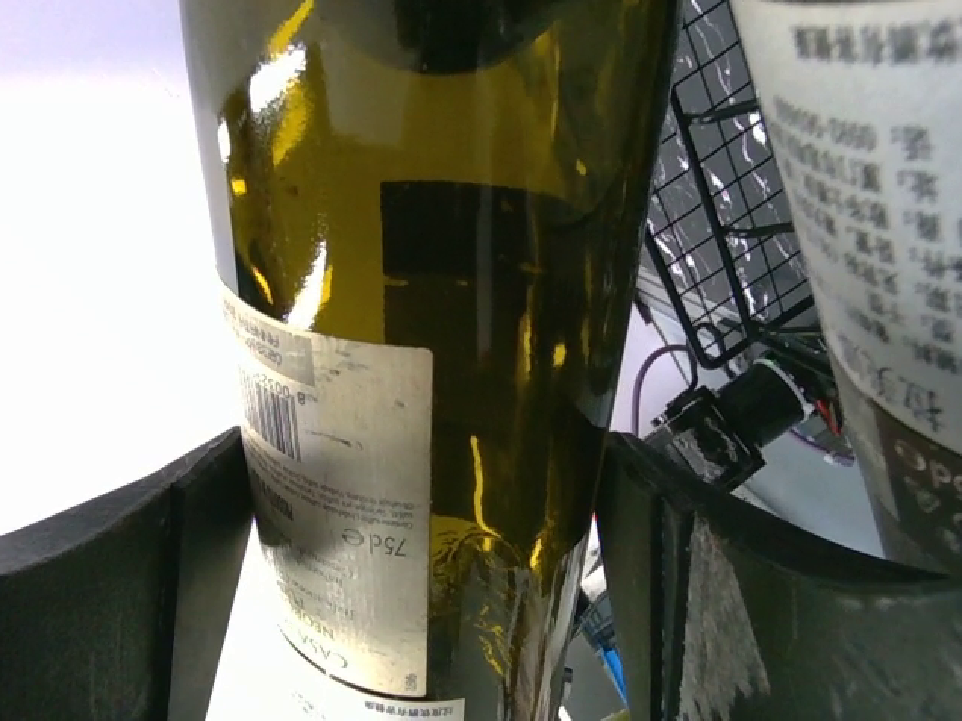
The distance separating the bottle seen at (426, 126) from the fingertips is 9 cm.
